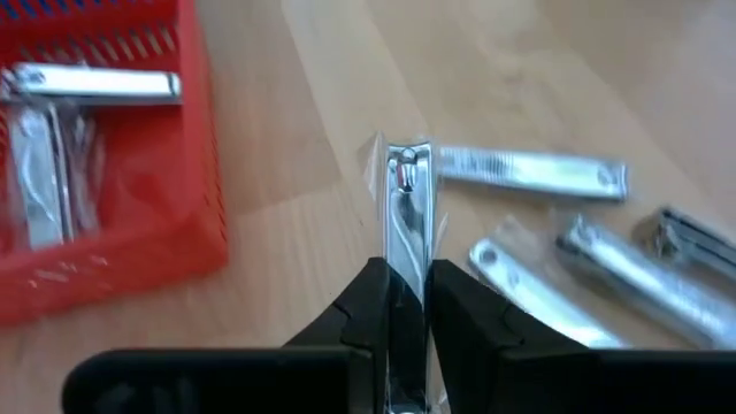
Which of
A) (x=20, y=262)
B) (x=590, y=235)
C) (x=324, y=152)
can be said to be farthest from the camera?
(x=324, y=152)

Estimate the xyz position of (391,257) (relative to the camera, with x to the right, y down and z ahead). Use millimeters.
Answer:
(6, 13, 102)

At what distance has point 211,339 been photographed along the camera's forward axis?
133 millimetres

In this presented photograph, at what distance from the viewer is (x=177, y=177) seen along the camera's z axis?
0.160 m

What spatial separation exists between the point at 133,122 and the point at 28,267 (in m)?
0.086

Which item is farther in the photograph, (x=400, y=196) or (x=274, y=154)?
(x=274, y=154)

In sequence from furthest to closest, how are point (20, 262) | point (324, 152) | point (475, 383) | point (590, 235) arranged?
point (324, 152)
point (590, 235)
point (20, 262)
point (475, 383)

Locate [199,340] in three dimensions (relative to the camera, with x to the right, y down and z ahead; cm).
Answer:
(-6.0, 4.6, 13.3)

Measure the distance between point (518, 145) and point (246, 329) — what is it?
13.5 cm

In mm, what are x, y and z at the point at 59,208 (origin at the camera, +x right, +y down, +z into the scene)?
(-119, -1, 143)

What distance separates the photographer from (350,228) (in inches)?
5.94

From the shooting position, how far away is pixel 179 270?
133 millimetres

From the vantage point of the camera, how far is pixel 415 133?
171mm

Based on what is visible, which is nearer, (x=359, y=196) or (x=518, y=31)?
(x=359, y=196)

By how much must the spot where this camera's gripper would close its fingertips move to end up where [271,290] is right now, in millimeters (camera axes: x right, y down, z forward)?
(-47, 11, 31)

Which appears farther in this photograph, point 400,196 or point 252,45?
point 252,45

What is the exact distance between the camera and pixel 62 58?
17.9 cm

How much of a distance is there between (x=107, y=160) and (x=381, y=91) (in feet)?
0.421

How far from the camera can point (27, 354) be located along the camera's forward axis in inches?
5.20

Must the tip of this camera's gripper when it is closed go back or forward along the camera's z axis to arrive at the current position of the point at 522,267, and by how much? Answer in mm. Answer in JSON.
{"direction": "forward", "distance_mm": 29}

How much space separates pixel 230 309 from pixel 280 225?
0.121 feet

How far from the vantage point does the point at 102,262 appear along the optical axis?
0.385ft

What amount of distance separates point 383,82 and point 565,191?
0.321 feet

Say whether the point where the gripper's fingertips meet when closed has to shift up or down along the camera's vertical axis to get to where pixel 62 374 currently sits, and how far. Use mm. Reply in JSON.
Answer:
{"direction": "down", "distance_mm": 38}

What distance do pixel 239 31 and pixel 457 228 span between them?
162 mm

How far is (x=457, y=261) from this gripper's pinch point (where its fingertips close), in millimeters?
41

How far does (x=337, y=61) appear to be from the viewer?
19.5 centimetres
